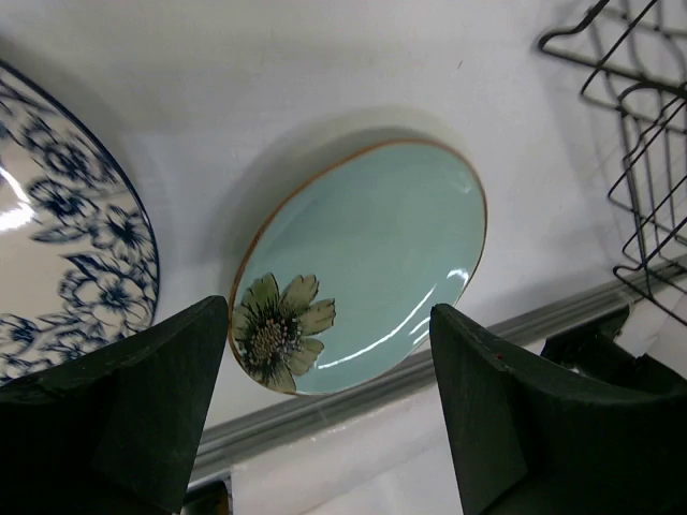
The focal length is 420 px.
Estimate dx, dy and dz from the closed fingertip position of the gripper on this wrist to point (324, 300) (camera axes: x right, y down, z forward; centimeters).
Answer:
(-0.7, 1.0, 13.8)

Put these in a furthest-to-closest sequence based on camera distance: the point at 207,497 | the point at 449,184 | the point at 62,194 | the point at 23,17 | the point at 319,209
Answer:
the point at 207,497 → the point at 449,184 → the point at 319,209 → the point at 62,194 → the point at 23,17

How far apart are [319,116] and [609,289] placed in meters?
0.516

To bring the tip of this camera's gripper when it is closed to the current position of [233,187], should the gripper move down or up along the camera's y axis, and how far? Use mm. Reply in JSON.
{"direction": "up", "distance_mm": 55}

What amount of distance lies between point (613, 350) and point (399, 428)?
1.070ft

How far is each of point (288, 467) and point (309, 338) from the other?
162 millimetres

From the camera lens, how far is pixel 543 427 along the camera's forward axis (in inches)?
2.53

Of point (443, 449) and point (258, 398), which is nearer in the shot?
point (258, 398)

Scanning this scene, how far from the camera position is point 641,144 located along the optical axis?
397mm

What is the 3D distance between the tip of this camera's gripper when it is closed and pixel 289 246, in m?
0.102

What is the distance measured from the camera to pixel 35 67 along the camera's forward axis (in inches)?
6.05

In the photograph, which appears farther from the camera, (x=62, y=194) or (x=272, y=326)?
(x=272, y=326)

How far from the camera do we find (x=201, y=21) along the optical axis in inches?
6.76

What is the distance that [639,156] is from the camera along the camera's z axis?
39.9 cm

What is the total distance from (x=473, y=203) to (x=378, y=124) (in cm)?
9.4

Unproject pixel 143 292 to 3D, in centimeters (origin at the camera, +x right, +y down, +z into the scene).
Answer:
(-9.6, 1.5, 20.2)

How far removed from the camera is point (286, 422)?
36.2cm

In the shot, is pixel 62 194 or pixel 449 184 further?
pixel 449 184

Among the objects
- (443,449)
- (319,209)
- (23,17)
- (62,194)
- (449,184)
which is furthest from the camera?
(443,449)

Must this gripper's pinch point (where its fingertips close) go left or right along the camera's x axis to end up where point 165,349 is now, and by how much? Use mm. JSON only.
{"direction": "left", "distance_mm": 36}

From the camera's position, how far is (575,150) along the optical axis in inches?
13.90

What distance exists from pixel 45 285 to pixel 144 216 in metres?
0.061

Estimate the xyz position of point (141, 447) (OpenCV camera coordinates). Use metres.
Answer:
(-0.043, 0.040, 0.088)

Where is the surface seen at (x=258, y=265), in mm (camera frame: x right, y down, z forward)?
(-48, 2, 236)

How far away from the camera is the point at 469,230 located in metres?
0.307

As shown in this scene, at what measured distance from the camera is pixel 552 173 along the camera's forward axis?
1.160 feet

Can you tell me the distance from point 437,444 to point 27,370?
484 mm
